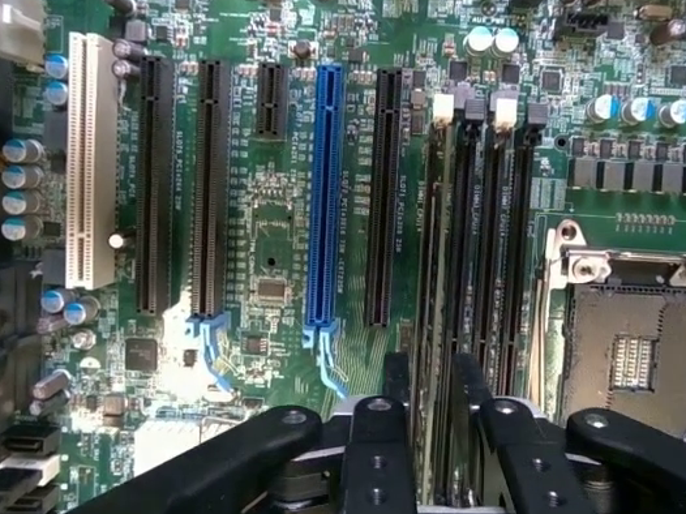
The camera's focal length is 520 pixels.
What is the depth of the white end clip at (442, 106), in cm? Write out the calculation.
Physical size: about 1.1 cm
Endpoints: (442, 93), (442, 125)
Apparent size = 125 - 93 = 32 px
Depth = focal length * physical size / apparent size = 520 * 1.1 / 32 = 17.9 cm
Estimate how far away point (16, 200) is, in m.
0.17
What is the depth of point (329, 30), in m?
0.18
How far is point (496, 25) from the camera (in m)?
0.18
